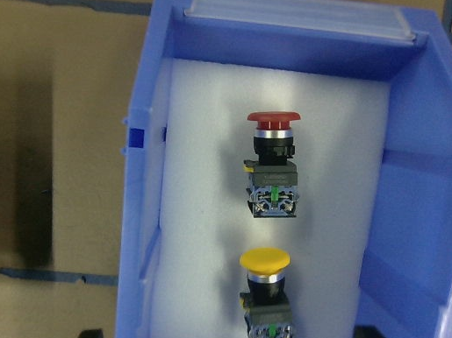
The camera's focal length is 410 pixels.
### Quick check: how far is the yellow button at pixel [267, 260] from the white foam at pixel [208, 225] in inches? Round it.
2 in

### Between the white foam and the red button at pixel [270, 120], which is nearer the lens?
the red button

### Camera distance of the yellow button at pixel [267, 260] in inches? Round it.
12 in

